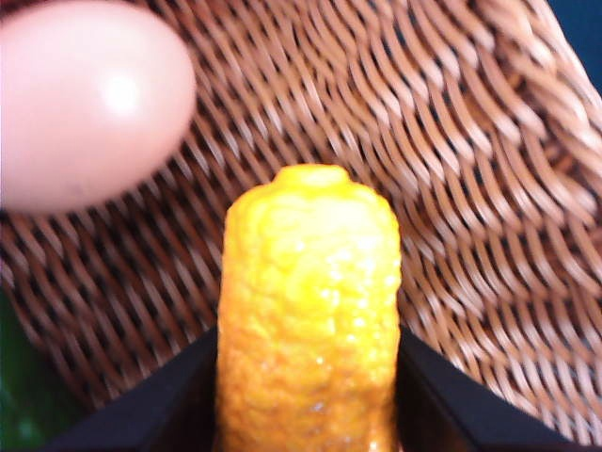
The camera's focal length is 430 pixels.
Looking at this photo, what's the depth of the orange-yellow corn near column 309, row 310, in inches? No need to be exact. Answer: 3 inches.
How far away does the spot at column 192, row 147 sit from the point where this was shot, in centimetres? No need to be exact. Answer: 14 centimetres.
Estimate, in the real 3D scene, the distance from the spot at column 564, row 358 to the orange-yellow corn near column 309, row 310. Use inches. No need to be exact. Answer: 3 inches.
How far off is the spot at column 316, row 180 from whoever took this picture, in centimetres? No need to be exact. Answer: 9 centimetres.
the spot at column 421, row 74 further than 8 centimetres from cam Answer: Yes.
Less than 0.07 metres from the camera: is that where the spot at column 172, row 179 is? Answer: No.
